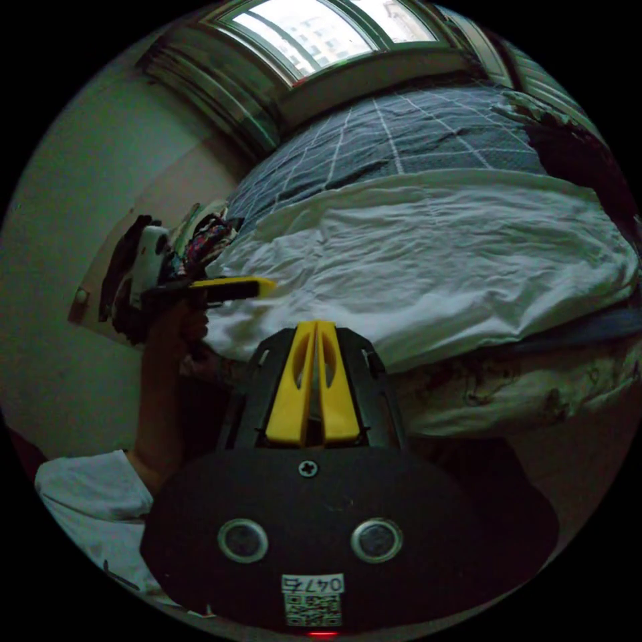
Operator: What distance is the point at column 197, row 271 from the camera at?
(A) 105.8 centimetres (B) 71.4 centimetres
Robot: B
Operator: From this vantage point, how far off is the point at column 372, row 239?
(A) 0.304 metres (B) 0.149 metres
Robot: A
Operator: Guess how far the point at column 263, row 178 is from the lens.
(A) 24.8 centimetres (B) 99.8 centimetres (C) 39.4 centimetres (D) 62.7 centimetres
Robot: B
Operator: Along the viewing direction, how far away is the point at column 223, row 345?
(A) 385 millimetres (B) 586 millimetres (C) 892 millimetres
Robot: A
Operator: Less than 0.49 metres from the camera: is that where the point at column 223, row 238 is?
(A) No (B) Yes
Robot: A
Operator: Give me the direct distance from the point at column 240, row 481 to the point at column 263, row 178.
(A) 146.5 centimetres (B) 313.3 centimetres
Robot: A
